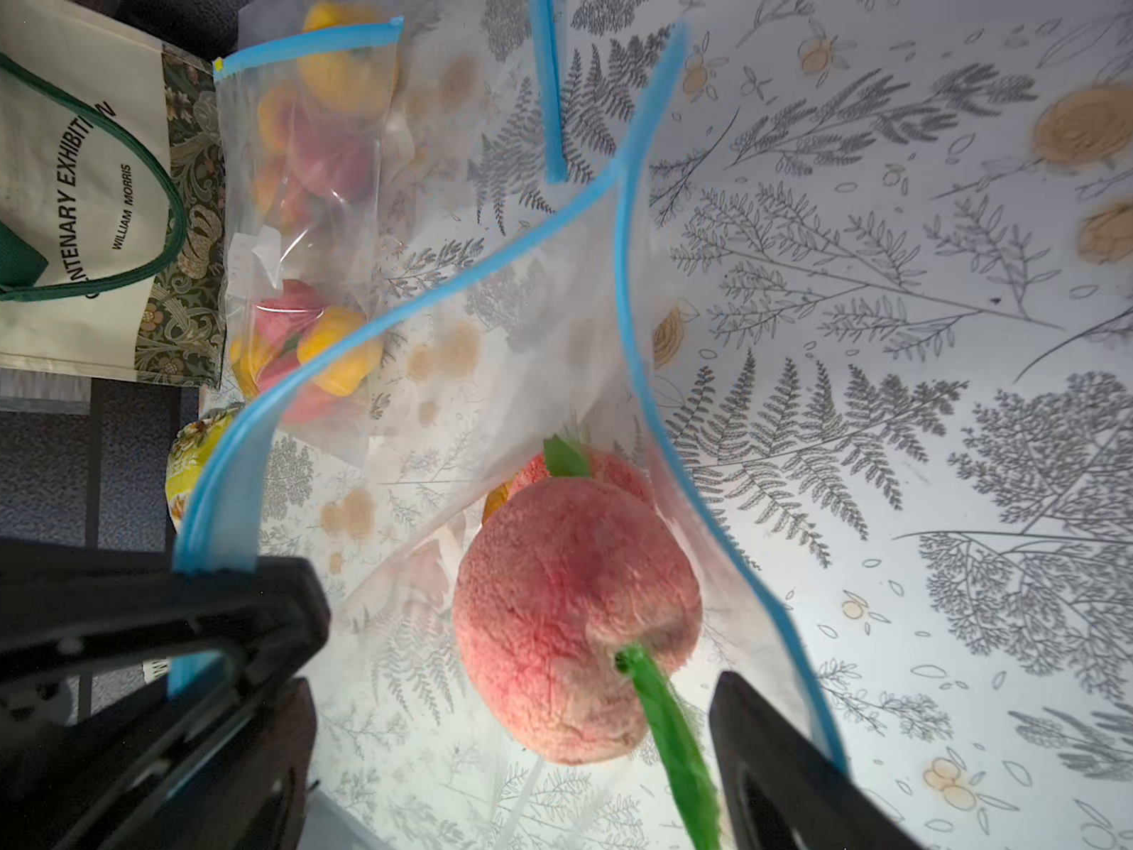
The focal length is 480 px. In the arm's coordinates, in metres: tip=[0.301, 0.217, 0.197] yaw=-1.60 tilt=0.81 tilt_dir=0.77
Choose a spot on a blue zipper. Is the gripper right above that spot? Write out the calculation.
Blue zipper: at (352, 37)
Where the gripper would land: (728, 560)
Error right in the image: about -0.209 m
Error up in the image: about 0.311 m
Image right, in the arm's axes = (cos(yaw), sin(yaw)) = (cos(-1.60), sin(-1.60)) = (-0.029, -1.000)
Image up, in the arm's axes = (-sin(yaw), cos(yaw)) = (1.000, -0.029)
Move = error right * image right + error up * image up = -0.209 * (-0.029, -1.000) + 0.311 * (1.000, -0.029) = (0.317, 0.200) m
New position = tip + move = (0.301, 0.217) + (0.317, 0.200) = (0.618, 0.417) m
Length of the move = sqrt(0.317^2 + 0.200^2) = 0.375 m
Lined up (within 0.02 m)? 0.375 >= 0.02, so no
